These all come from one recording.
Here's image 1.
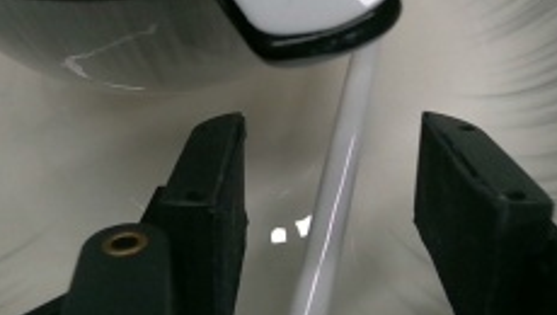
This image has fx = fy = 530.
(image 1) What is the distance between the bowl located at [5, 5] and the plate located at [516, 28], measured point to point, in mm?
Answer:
123 millimeters
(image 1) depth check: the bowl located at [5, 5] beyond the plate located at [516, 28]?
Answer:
no
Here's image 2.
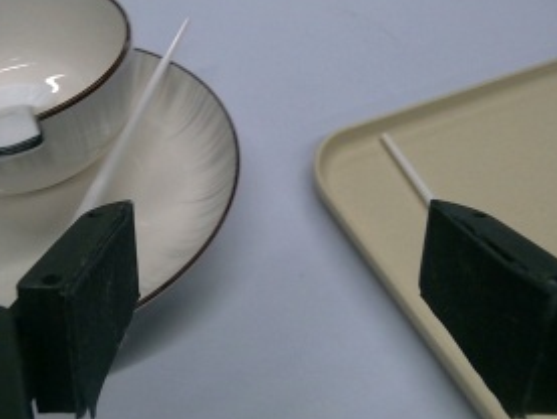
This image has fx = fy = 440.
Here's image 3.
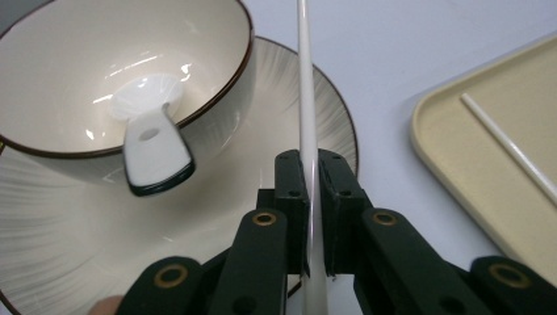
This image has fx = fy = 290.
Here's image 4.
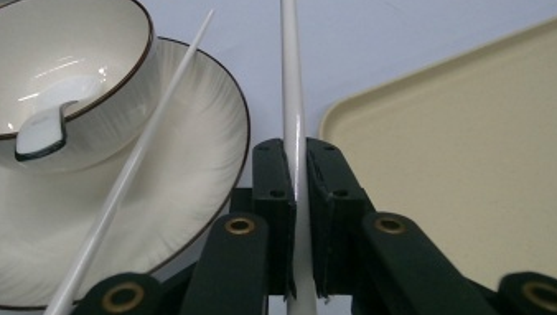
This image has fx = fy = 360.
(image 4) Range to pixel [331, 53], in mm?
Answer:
277 millimeters
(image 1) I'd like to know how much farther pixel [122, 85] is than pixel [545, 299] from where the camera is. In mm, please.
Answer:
40 millimeters
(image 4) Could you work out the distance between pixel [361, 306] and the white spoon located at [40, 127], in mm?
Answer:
125 millimeters
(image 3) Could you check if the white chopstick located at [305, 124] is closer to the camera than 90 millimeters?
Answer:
no
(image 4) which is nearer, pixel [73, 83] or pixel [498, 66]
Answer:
pixel [73, 83]
